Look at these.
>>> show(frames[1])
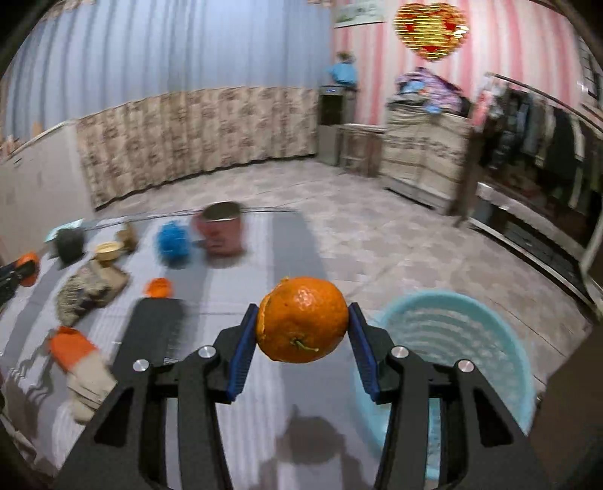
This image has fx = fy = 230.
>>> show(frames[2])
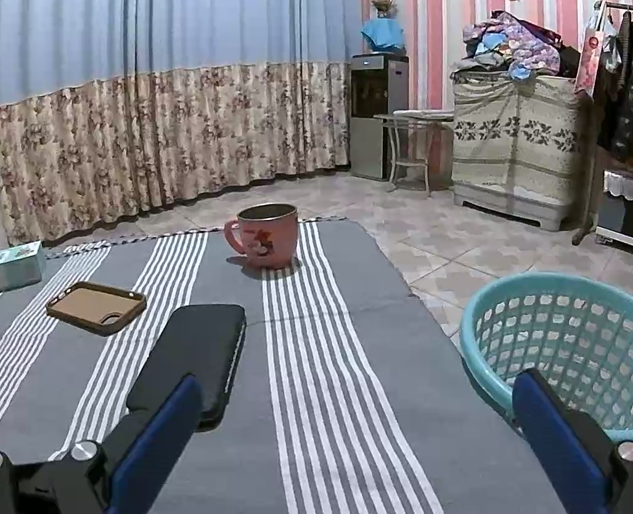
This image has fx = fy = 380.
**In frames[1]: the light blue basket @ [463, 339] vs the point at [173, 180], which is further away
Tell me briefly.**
The point at [173, 180], by depth.

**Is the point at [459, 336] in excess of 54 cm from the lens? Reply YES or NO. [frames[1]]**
NO

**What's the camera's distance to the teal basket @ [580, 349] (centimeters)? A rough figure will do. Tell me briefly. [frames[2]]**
Looks like 38 cm.

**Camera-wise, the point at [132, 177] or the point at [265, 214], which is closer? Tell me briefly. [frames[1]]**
The point at [265, 214], by the look of it.

